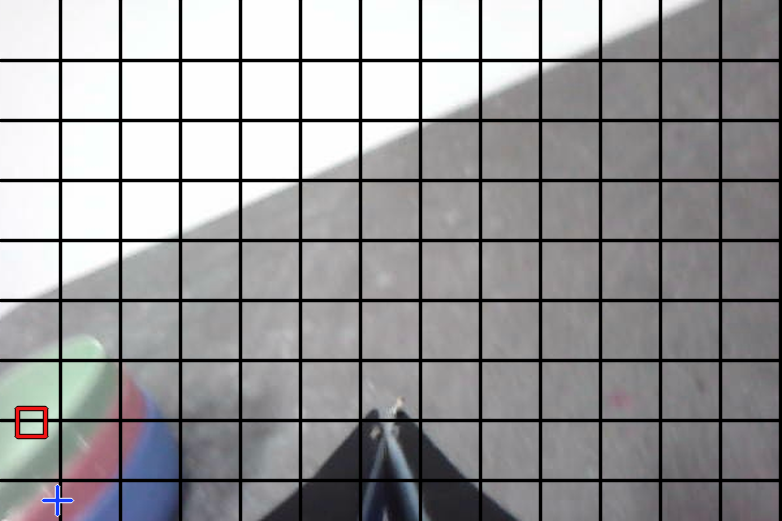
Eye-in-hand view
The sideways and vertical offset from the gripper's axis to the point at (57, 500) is 0.160m left and 0.118m down.
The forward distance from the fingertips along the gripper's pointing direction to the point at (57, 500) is 0.120m.
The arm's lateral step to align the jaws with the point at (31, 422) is 0.240m left.
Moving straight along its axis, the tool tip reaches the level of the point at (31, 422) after 0.231m.
